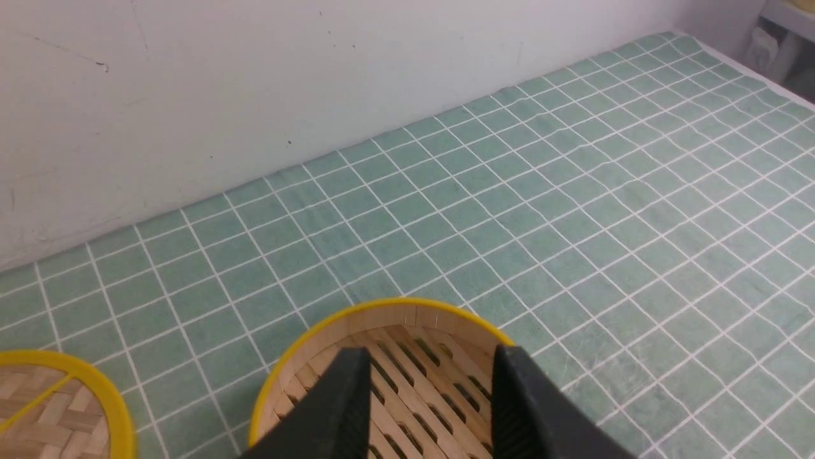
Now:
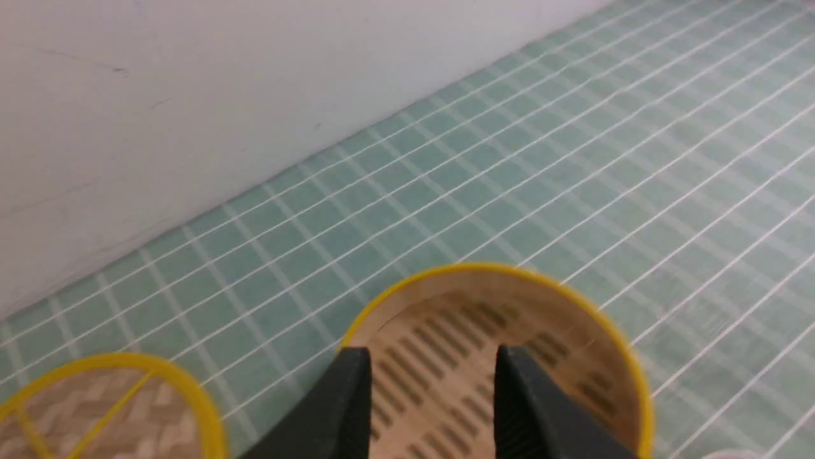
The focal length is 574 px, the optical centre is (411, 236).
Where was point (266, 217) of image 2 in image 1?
[219, 227]
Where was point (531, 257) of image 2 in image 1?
[474, 299]
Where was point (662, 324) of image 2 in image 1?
[584, 378]
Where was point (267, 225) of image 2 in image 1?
[218, 236]
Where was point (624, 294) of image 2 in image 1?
[554, 345]
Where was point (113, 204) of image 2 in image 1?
[62, 197]
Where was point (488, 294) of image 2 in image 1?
[427, 332]
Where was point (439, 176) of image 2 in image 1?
[400, 208]
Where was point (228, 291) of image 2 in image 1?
[168, 298]
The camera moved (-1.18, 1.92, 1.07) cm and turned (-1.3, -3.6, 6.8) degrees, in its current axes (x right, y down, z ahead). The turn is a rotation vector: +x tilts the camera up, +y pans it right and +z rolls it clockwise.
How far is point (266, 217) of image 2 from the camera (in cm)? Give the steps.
Match in image 1: (219, 227)
Lens distortion: small
Corrected for the turn = (219, 227) rotated by (1.3, 3.6, -6.8) degrees = (258, 235)
Disparity in y = 235 − 217 = 18 px
Pixels from centre = 235 − 236 = -1 px
Depth = (focal length × move down − pixels from centre × move ahead) ÷ disparity = (574 × 1.92 − (-1) × 1.07) ÷ 18 = (1102.08 − (-1.07)) ÷ 18 = 1103.15 ÷ 18 = 61.3 cm
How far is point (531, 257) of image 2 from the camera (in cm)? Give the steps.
Match in image 1: (474, 299)
Lens distortion: small
Corrected for the turn = (474, 299) rotated by (1.3, 3.6, -6.8) degrees = (517, 276)
Disparity in y = 276 − 257 = 19 px
Pixels from centre = 276 − 236 = 40 px
Depth = (focal length × move down − pixels from centre × move ahead) ÷ disparity = (574 × 1.92 − 40 × 1.07) ÷ 19 = (1102.08 − 42.8) ÷ 19 = 1059.28 ÷ 19 = 55.8 cm
